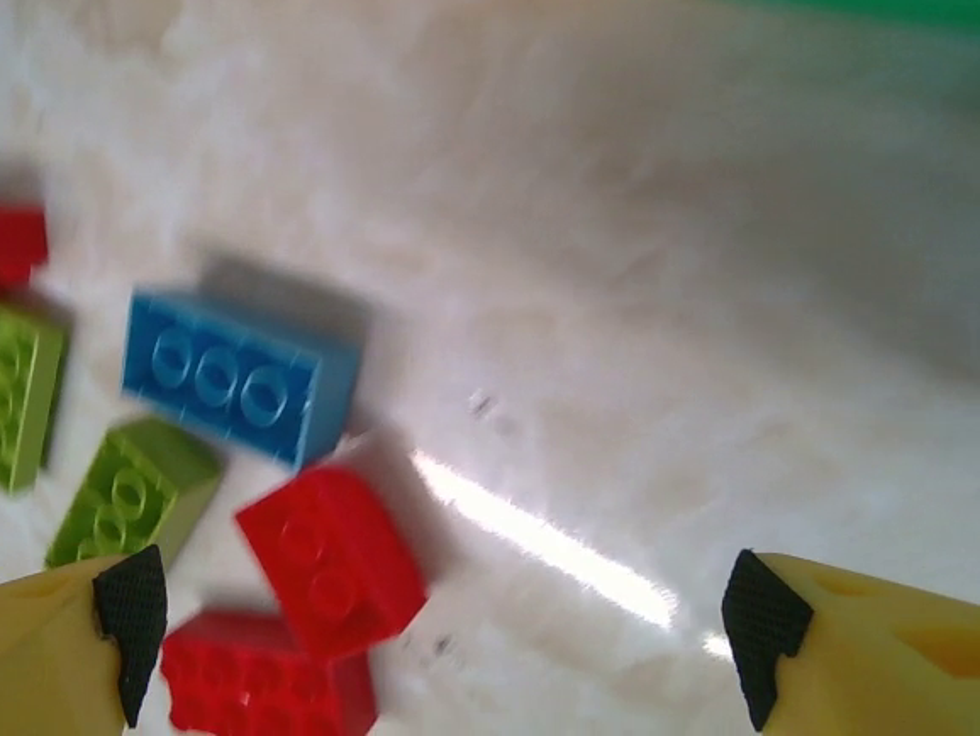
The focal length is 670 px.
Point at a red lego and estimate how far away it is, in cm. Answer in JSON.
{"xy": [338, 562], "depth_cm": 17.4}
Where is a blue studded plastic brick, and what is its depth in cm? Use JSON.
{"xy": [246, 379], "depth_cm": 18.1}
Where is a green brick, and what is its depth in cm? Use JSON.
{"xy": [144, 494], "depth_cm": 19.7}
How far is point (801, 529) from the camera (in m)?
0.149
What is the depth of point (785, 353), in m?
0.145
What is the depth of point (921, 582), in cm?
14.1
